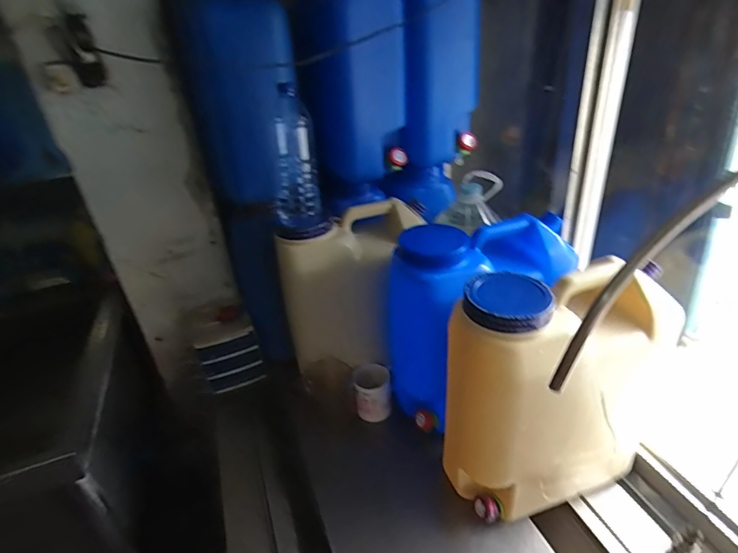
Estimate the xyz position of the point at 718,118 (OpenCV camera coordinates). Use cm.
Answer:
(74.2, -33.6, 95.5)

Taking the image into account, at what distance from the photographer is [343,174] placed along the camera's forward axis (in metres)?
1.03

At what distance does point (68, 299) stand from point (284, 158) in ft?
2.46

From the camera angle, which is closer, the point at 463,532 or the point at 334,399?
the point at 463,532

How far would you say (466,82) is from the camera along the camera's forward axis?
99.6 centimetres

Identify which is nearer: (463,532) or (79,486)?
(79,486)

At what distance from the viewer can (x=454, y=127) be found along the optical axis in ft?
3.47

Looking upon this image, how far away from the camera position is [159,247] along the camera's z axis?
3.503ft

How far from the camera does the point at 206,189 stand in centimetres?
103.9

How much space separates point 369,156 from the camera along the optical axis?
1.03 metres

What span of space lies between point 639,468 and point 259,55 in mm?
1045

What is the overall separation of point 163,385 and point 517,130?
42.82 inches

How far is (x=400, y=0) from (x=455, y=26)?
124mm

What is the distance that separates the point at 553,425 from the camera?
0.63m

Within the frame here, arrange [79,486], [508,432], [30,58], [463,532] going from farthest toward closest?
[30,58]
[463,532]
[79,486]
[508,432]

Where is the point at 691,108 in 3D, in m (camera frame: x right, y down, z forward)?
(0.711, -0.371, 0.991)

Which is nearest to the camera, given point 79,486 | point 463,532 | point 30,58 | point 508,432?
point 508,432

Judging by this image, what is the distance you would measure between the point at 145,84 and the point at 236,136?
0.18 m

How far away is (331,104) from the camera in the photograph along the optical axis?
929 millimetres

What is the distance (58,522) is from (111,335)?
0.48m

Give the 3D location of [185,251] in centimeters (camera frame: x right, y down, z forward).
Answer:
(-44.8, -6.1, 109.7)

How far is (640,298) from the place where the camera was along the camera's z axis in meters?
0.62

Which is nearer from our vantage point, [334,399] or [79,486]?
[79,486]
